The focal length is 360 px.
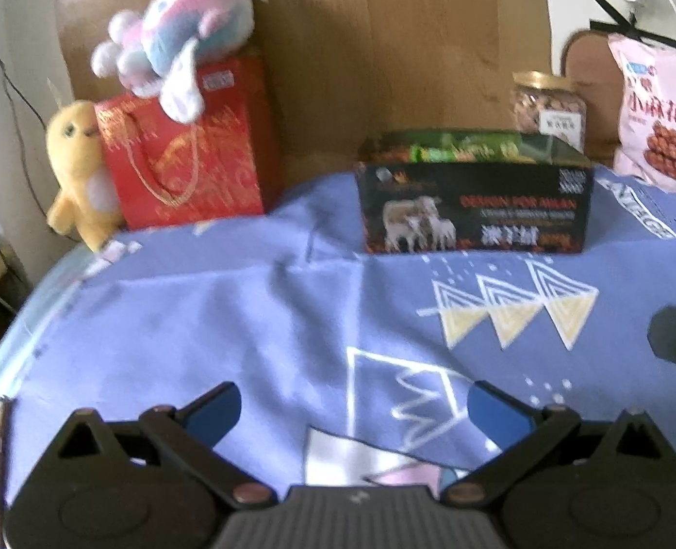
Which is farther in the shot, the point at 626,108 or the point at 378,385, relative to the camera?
the point at 626,108

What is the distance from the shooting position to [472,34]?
0.39 meters

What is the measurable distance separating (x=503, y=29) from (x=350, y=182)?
0.32 metres

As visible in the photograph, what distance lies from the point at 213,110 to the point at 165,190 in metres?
0.12

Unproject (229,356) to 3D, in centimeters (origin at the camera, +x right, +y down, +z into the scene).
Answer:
(-7.6, 5.6, 23.9)

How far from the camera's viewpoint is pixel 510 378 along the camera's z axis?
0.19 m

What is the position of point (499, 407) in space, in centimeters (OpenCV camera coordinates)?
(5.2, 4.2, 10.2)

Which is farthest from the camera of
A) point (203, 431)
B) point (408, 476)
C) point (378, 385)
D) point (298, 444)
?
point (378, 385)

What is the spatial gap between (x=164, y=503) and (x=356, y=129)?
506mm

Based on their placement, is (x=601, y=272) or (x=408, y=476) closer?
(x=408, y=476)

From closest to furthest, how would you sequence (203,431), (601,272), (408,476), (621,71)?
1. (203,431)
2. (408,476)
3. (601,272)
4. (621,71)

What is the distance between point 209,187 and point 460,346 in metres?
0.34

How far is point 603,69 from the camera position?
1.199 ft

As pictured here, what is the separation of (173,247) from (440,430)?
1.111ft

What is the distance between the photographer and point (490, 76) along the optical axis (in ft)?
1.39

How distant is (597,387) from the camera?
0.550 feet

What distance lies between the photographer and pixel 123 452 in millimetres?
64

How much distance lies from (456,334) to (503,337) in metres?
0.03

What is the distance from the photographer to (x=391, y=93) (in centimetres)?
45.5

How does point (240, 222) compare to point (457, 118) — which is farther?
point (457, 118)

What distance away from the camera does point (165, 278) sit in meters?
0.34

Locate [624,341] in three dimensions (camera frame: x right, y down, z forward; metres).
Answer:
(0.196, 0.043, 0.187)

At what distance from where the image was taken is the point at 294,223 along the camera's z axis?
380 millimetres
